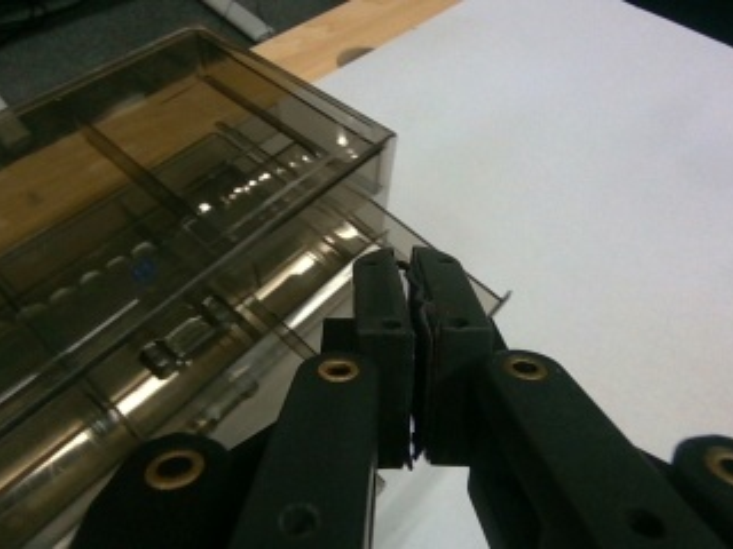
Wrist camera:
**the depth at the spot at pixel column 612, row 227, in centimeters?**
The distance between the lens and the spot at pixel column 612, row 227 is 33.0 cm.

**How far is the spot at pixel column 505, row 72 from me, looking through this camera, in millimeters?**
The spot at pixel column 505, row 72 sits 419 mm from the camera.

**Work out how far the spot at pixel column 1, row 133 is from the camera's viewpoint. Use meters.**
The camera sees the spot at pixel column 1, row 133 at a depth of 0.213 m.

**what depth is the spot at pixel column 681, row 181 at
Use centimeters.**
The camera is separated from the spot at pixel column 681, row 181 by 35.7 cm.

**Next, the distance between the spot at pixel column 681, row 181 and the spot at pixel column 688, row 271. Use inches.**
The spot at pixel column 681, row 181 and the spot at pixel column 688, row 271 sit about 3.2 in from each other.

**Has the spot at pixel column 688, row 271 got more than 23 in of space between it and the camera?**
no

